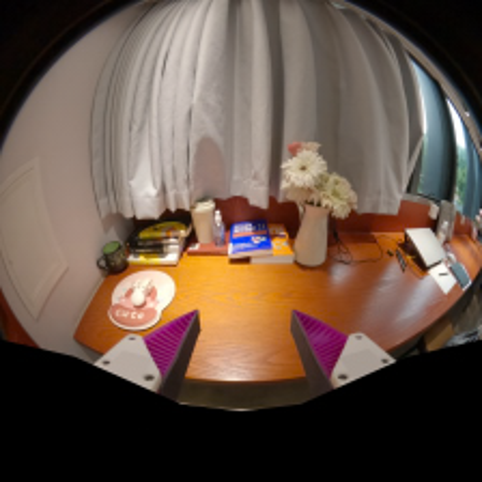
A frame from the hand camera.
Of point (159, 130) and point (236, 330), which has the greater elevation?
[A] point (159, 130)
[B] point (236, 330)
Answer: [A]
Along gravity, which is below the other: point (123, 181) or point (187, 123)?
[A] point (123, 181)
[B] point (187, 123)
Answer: [A]
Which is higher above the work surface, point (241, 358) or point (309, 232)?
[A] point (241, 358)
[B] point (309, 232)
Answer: [B]
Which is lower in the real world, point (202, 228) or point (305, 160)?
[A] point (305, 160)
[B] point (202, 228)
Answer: [B]
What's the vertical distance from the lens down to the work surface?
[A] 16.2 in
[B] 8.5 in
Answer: [A]
